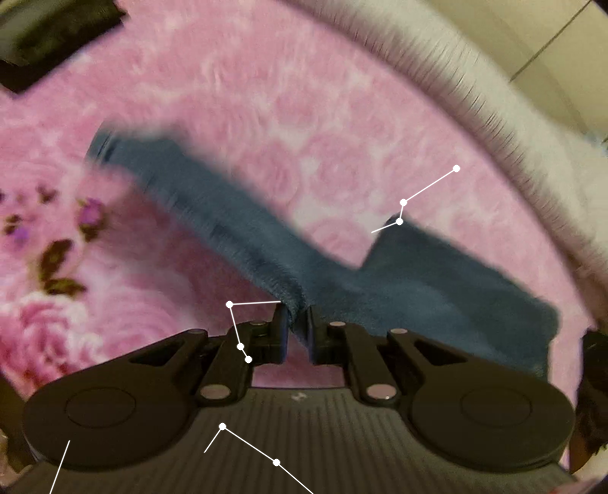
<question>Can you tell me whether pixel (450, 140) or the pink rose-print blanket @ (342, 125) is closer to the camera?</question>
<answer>pink rose-print blanket @ (342, 125)</answer>
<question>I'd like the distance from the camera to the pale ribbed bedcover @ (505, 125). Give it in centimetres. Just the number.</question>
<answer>49.0</answer>
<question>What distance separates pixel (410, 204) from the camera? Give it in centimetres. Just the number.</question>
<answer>40.9</answer>
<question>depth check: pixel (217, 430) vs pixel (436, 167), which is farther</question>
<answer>pixel (436, 167)</answer>
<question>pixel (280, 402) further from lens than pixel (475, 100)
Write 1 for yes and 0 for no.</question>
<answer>0</answer>
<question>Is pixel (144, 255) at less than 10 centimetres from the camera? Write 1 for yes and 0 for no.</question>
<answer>0</answer>
